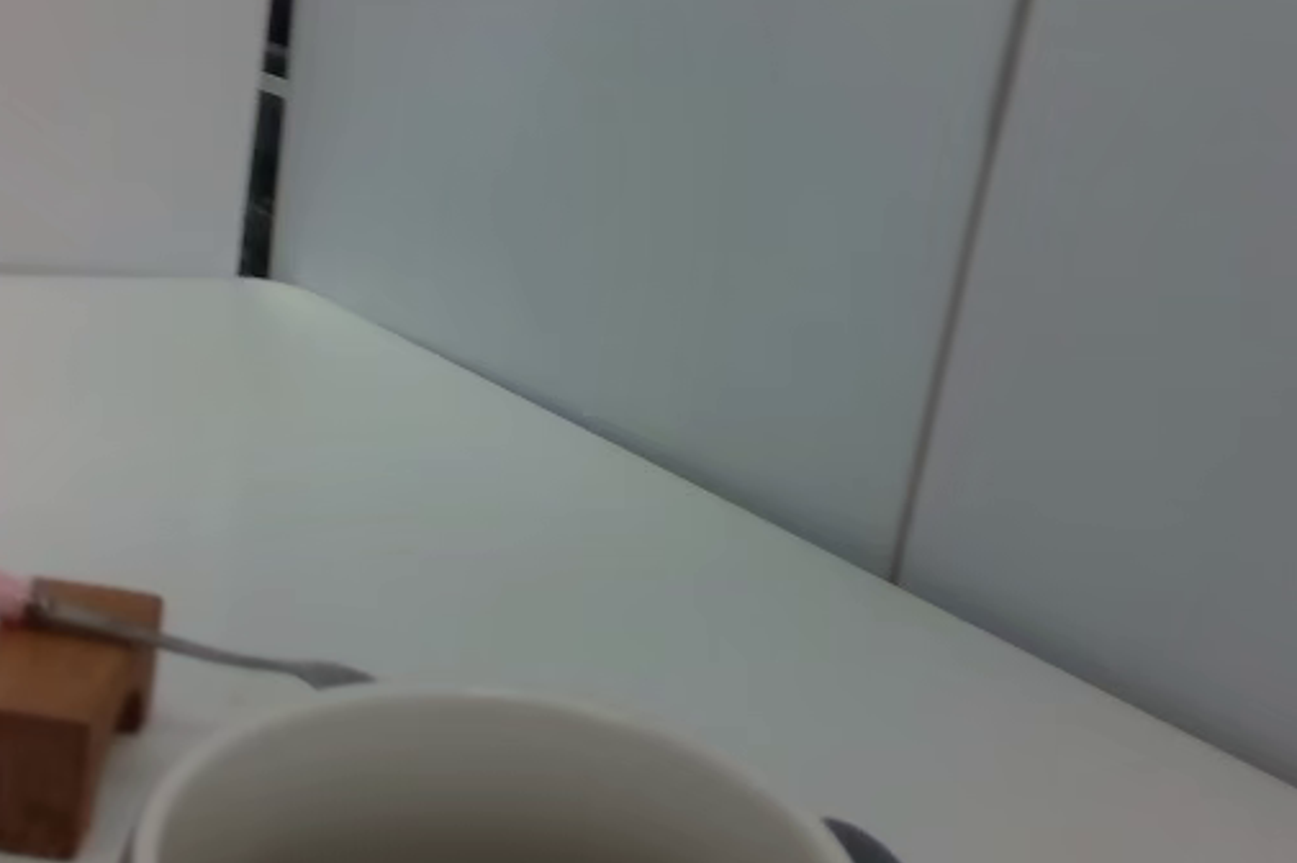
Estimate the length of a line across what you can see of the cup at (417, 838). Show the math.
True size ≈ 7.9 cm
Edge pixels: (132, 838), (833, 838)
Size in pixels = 833 - 132 = 701 px
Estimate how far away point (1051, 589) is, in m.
0.50
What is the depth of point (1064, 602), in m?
0.50
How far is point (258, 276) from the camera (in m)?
0.83
